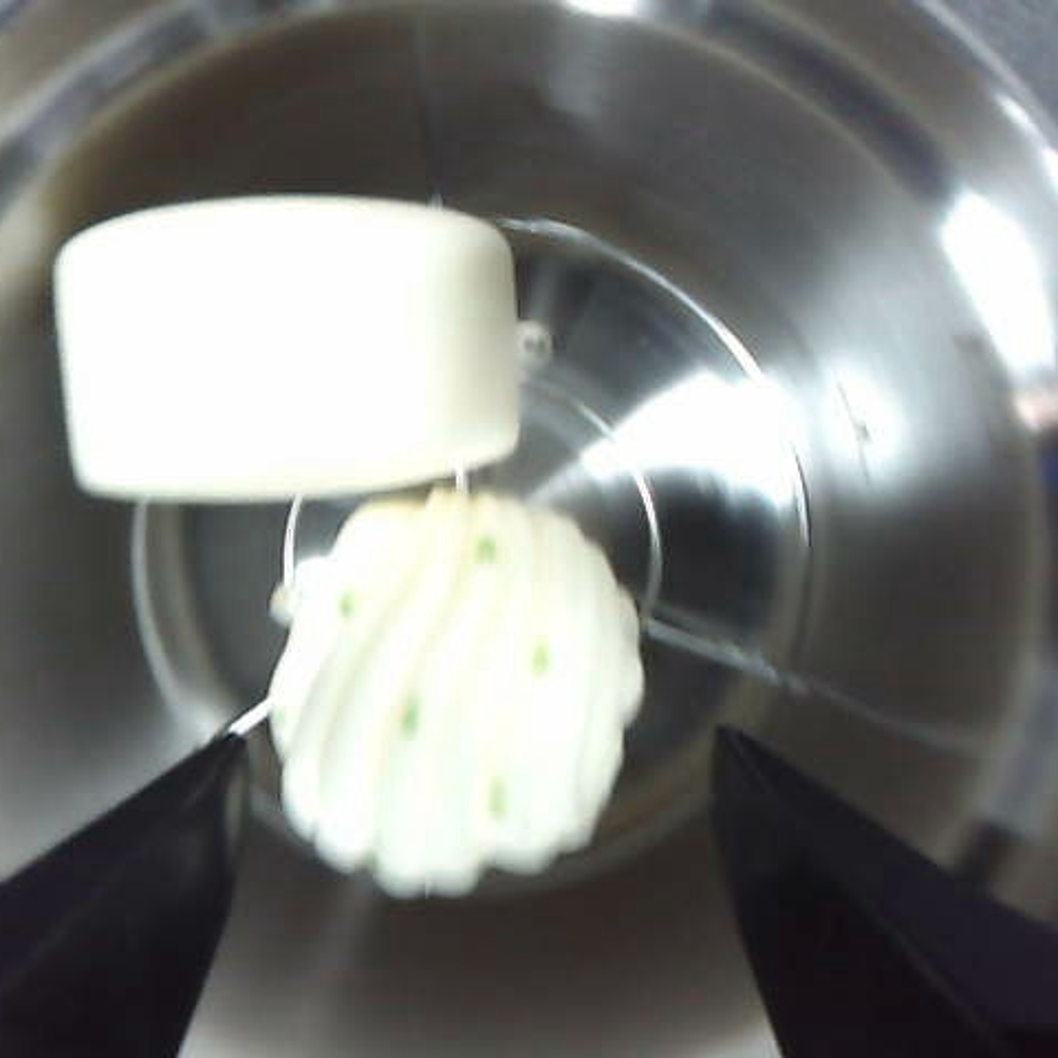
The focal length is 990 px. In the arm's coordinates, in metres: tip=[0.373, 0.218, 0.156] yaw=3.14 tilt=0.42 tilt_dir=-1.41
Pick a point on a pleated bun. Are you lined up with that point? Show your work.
Pleated bun: pixel (457, 688)
Where the gripper would land: (488, 758)
Offset right in the image: about -0.004 m
Offset up in the image: about 0.009 m
Image right, in the arm's axes = (cos(yaw), sin(yaw)) = (cos(3.14), sin(3.14)) = (-1.000, 0.002)
Image up, in the arm's axes = (-sin(yaw), cos(yaw)) = (-0.002, -1.000)
Move = offset right * image right + offset up * image up = -0.004 * (-1.000, 0.002) + 0.009 * (-0.002, -1.000) = (0.004, -0.009) m
Goal = tip + move = (0.373, 0.218) + (0.004, -0.009) = (0.377, 0.209) m
Length of the move = sqrt(0.004^2 + (-0.009)^2) = 0.010 m
Lined up (within 0.02 m)? 0.010 < 0.02, so yes
